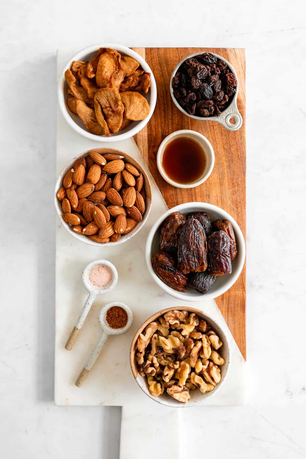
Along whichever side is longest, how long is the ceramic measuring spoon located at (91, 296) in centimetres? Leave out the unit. 11.7
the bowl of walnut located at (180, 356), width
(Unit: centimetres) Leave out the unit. 11.4
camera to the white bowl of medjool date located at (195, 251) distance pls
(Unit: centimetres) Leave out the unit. 61.4
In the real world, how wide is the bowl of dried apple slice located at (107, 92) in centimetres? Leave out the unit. 11.2
